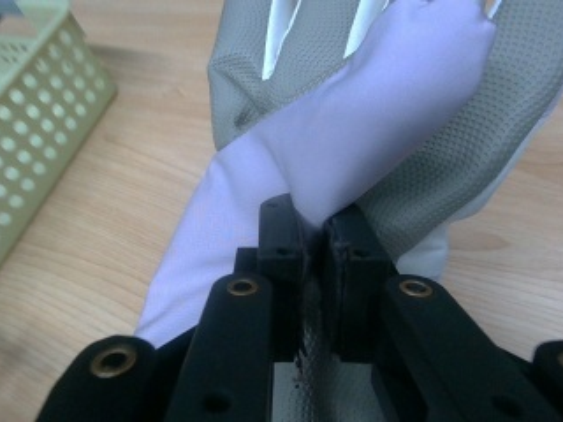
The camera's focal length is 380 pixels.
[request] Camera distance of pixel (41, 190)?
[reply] That's 29.2 cm.
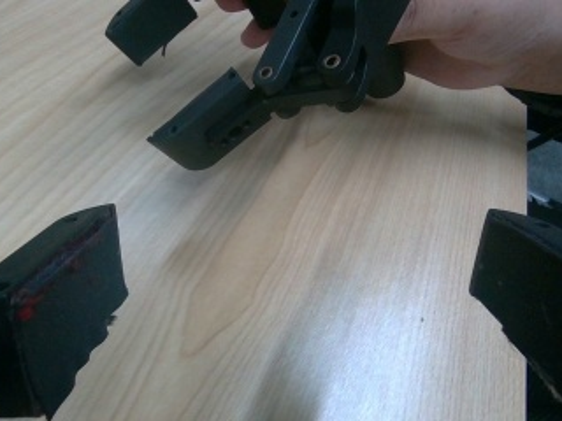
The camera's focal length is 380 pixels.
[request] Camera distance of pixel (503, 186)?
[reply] That's 23.1 cm.
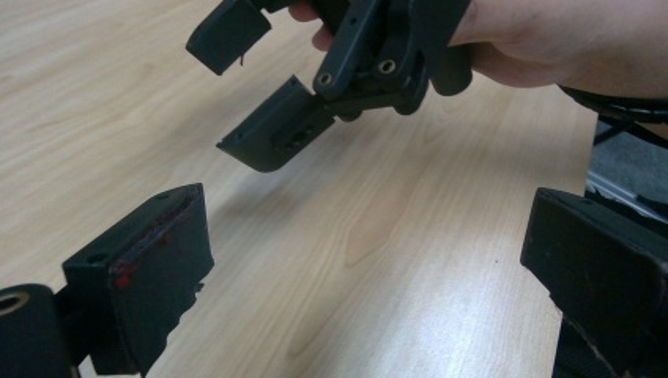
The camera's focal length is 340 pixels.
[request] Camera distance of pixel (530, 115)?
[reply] That's 31.3 cm.
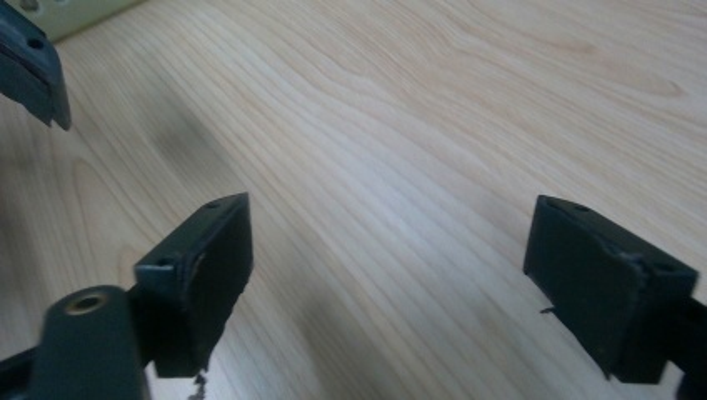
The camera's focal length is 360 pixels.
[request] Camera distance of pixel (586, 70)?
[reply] That's 17.3 cm.
